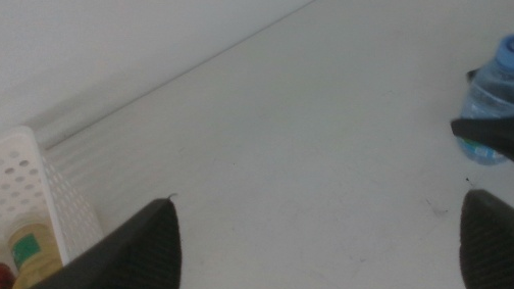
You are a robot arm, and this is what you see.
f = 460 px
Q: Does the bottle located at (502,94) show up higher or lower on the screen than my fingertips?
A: higher
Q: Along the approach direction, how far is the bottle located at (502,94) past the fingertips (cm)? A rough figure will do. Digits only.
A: 31
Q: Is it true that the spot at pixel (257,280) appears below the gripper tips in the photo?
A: yes
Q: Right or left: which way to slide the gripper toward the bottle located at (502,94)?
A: right
